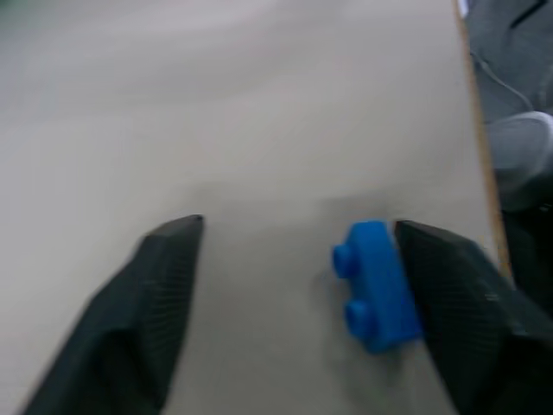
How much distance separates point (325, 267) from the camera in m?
0.097

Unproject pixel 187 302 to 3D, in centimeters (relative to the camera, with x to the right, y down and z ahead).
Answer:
(-2.2, 2.3, 8.3)

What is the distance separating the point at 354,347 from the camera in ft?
0.278

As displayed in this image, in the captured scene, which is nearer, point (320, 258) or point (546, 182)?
point (320, 258)

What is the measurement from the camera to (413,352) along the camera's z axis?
0.083 metres

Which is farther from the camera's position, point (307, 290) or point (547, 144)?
point (547, 144)

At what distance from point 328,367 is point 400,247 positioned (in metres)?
0.038

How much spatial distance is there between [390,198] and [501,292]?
1.89 inches

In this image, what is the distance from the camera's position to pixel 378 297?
8.1 centimetres

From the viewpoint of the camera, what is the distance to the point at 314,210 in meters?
0.106

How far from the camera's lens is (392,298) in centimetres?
8.1

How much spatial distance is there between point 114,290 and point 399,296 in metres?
0.063

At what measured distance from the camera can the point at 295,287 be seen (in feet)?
0.307

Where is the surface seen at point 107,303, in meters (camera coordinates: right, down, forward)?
(-0.031, 0.017, 0.063)

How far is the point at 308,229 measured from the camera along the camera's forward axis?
10.3 cm

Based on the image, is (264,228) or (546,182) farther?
(546,182)

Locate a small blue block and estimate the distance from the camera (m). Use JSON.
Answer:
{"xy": [376, 286], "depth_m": 0.082}

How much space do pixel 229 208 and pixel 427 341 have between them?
6.5 cm
